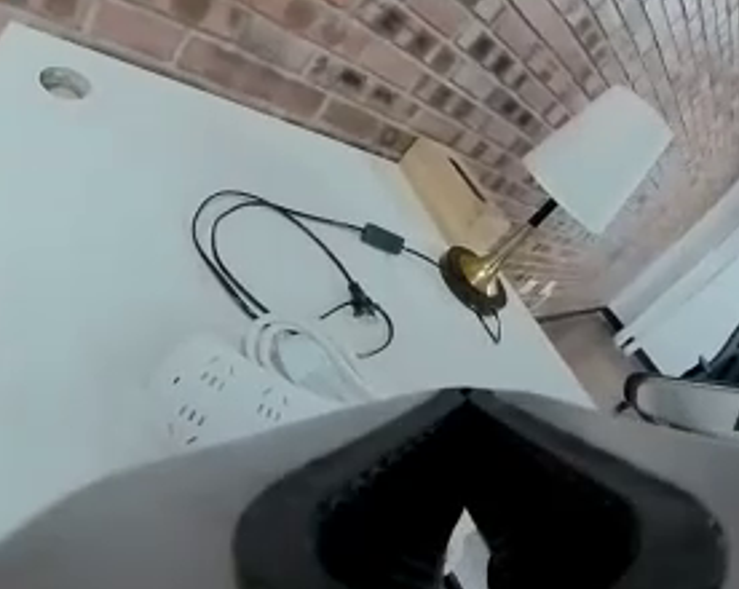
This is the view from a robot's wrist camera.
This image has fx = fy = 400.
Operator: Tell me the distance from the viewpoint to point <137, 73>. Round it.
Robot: approx. 45 centimeters
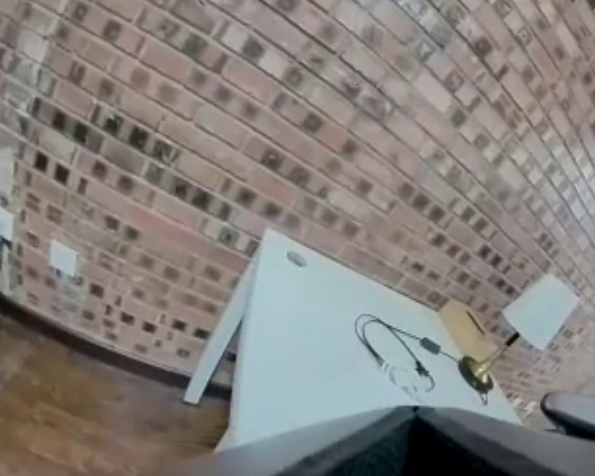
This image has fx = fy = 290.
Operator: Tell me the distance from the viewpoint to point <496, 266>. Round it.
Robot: approx. 89 centimeters
